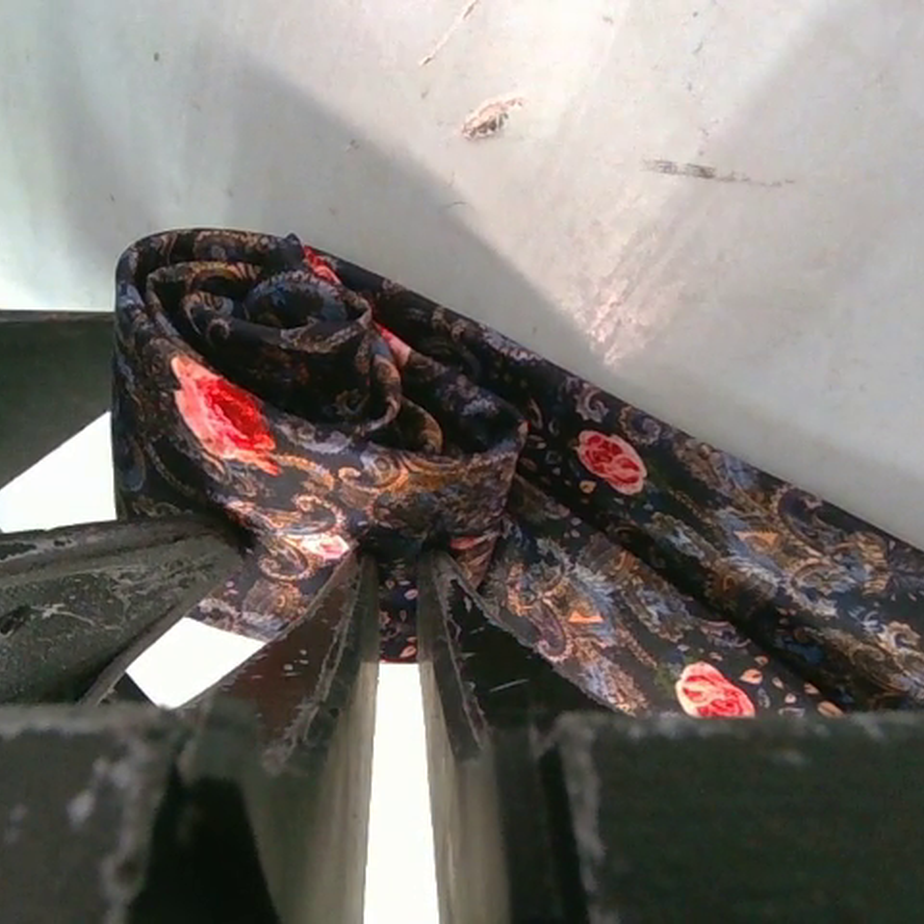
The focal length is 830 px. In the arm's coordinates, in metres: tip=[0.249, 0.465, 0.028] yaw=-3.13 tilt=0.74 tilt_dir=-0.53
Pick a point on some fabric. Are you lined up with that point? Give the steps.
Fabric: at (333, 412)
Where the gripper would land if it went straight down: (456, 515)
Error right in the picture ≈ -0.007 m
Error up in the picture ≈ 0.031 m
Picture right, in the arm's axes = (cos(yaw), sin(yaw)) = (cos(-3.13), sin(-3.13)) = (-1.000, -0.012)
Picture up, in the arm's axes = (-sin(yaw), cos(yaw)) = (0.012, -1.000)
Move = error right · picture right + error up · picture up = -0.007 · (-1.000, -0.012) + 0.031 · (0.012, -1.000) = (0.007, -0.031) m
Goal = tip + move = (0.249, 0.465) + (0.007, -0.031) = (0.256, 0.434) m
Distance to move = √(0.007² + (-0.031)²) = 0.032 m
Lined up (within 0.02 m)? 0.032 ≥ 0.02, so no
